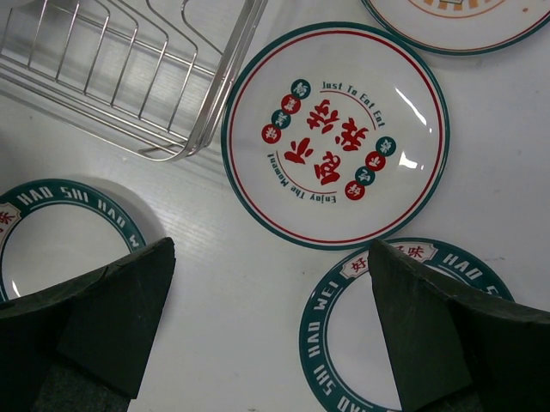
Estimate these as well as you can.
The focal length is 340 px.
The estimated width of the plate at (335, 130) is 19.9cm.
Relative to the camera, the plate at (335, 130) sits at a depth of 31.5cm.
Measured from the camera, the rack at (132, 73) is 33.1cm away.
